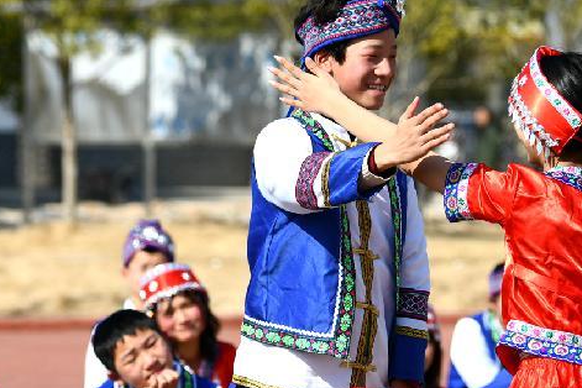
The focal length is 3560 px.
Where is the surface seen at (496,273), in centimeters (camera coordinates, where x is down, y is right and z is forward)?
(31, 80, 1393)

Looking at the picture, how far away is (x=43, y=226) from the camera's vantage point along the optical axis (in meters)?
46.5

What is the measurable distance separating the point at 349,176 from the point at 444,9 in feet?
109

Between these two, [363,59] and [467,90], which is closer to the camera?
[363,59]

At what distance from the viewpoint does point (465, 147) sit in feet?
191

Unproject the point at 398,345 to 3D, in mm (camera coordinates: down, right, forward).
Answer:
(402, 286, 9464)

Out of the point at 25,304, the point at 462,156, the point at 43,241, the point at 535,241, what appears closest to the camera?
the point at 535,241

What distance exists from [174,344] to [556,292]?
4612mm

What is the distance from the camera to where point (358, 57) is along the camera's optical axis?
926 centimetres

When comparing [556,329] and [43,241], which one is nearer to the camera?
[556,329]

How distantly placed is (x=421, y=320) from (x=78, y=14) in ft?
115

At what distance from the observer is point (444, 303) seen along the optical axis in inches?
1256

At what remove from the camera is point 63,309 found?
3232 centimetres

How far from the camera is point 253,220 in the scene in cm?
932

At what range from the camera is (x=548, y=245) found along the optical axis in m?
8.51

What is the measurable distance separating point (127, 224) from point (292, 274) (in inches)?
1518

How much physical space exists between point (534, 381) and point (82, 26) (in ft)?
114

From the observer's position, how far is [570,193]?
27.9 ft

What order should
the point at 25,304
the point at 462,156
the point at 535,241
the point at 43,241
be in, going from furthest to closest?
the point at 462,156
the point at 43,241
the point at 25,304
the point at 535,241

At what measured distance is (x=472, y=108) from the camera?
218 feet

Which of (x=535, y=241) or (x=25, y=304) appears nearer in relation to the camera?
(x=535, y=241)

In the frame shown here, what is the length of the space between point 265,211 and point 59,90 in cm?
3658

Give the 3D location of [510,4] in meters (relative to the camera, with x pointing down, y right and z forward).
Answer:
(-2.41, 2.80, 45.37)
